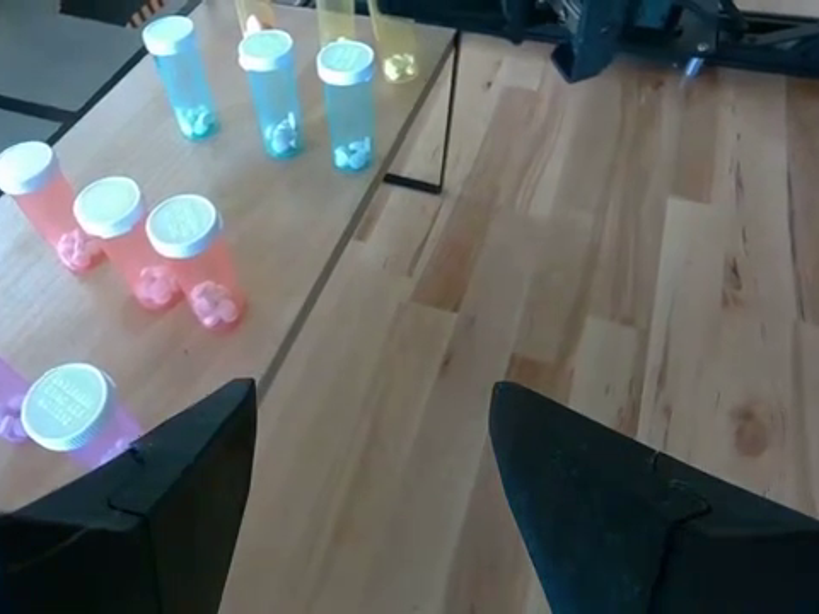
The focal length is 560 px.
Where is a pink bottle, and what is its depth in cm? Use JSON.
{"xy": [185, 220], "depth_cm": 20.2}
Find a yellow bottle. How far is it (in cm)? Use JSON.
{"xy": [393, 31], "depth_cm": 35.2}
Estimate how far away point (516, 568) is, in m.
0.312
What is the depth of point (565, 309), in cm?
40.5
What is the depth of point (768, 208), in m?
0.441
